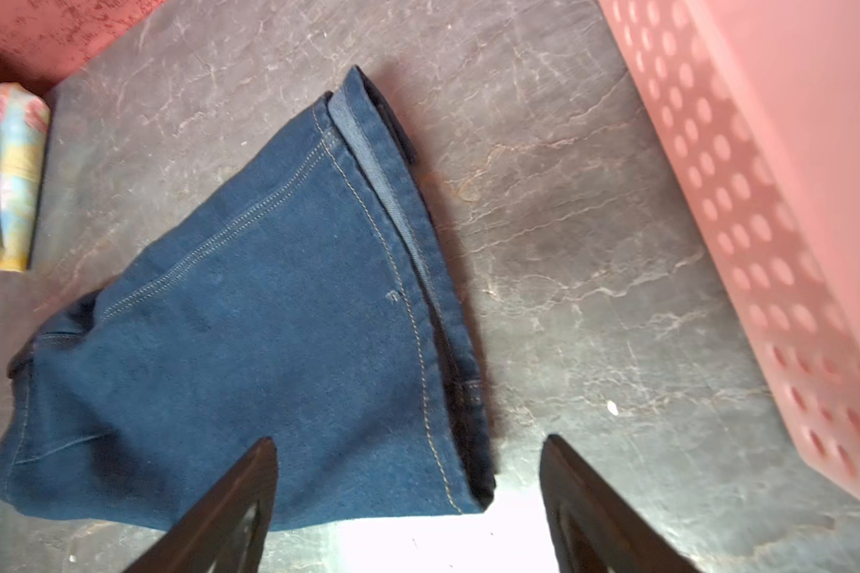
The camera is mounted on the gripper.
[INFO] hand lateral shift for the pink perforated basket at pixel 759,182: right: 11.1 cm
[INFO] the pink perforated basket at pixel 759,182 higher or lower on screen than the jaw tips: higher
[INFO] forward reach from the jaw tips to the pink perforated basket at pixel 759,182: 4.4 cm
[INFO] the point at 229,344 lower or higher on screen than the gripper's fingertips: higher
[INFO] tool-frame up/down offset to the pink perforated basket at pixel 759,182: up: 6.3 cm
